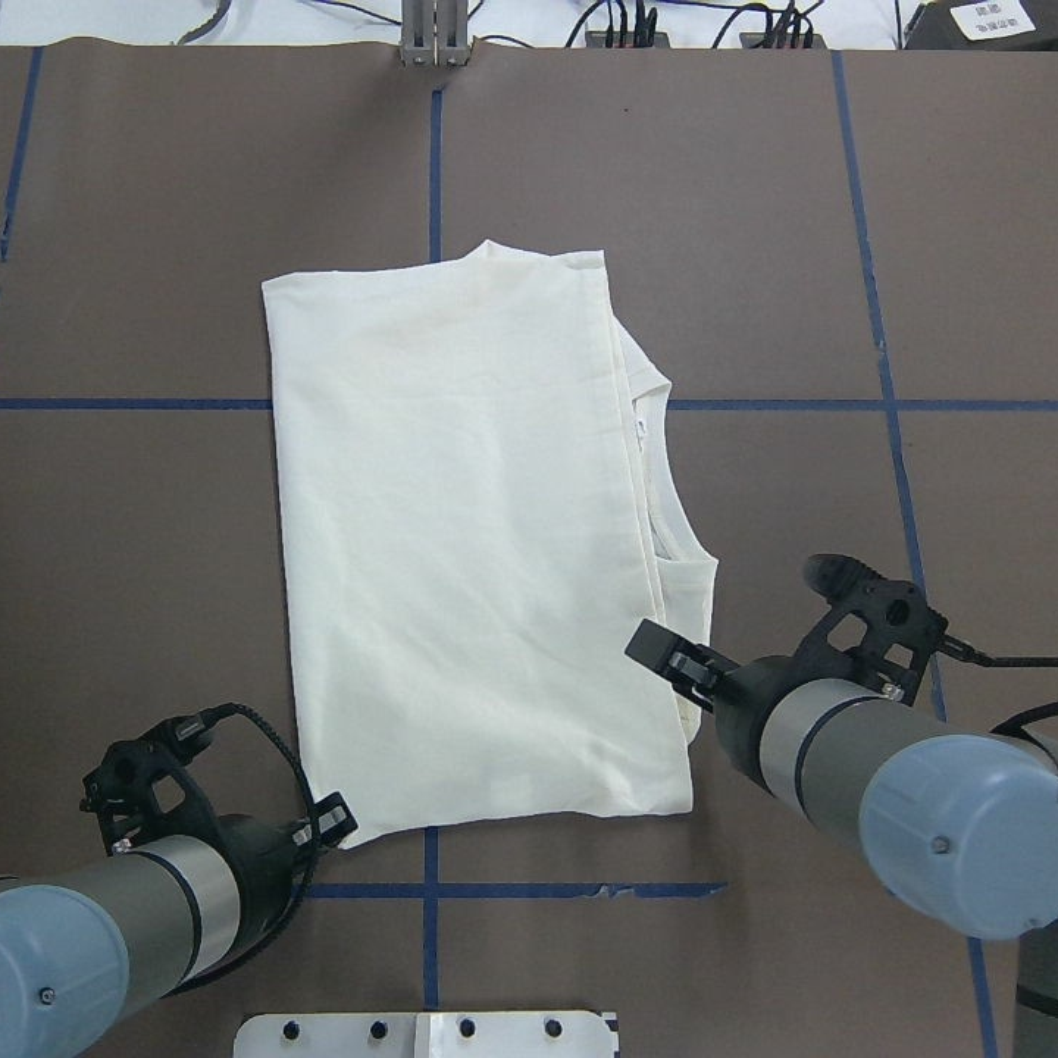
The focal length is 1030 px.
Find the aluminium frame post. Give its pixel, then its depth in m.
(434, 33), 0.991 m
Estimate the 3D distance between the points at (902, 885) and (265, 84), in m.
0.921
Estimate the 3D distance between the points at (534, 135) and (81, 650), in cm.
63.7
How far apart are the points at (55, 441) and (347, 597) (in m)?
0.296
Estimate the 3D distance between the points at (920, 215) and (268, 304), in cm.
61.9
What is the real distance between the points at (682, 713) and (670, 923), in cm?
15.3
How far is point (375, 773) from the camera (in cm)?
76.8
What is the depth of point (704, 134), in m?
1.012
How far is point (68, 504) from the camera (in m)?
0.858
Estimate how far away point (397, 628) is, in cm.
81.7
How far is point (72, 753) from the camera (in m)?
0.789
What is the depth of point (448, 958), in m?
0.739
